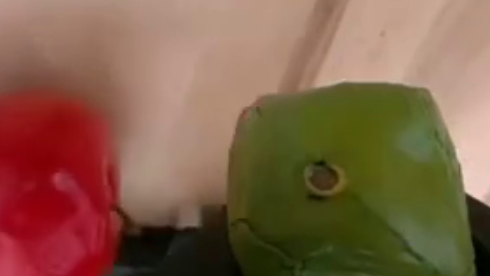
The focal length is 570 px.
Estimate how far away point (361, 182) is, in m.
0.074
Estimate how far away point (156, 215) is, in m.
0.285
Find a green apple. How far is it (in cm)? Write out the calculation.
Pixel: (347, 219)
Endpoints: (229, 240), (466, 209)
Size in pixels = √((466 − 229)² + (240 − 209)²) = 239 px
Real size ≈ 3.3 cm
Distance = focal length × real size / size in pixels = 570 × 3.3 / 239 = 7.9 cm
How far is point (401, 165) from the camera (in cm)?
7.6
